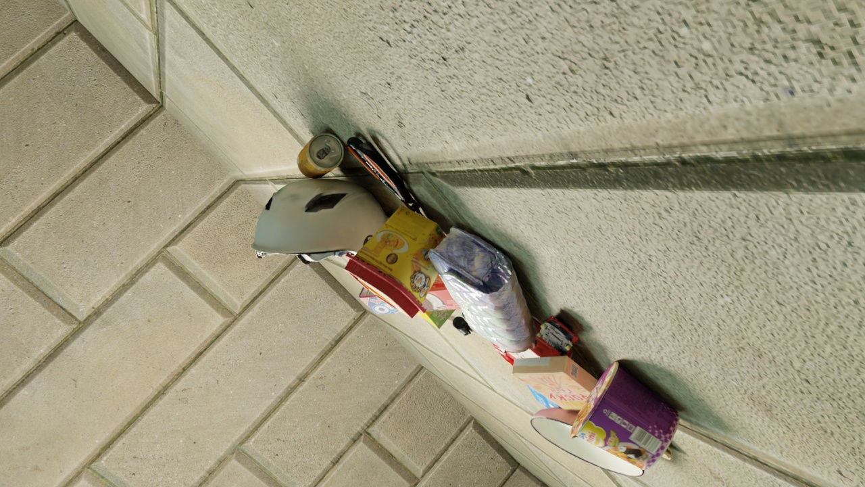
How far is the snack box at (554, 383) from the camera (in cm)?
89.3
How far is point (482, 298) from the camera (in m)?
0.826
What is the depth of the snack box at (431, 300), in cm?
104.2
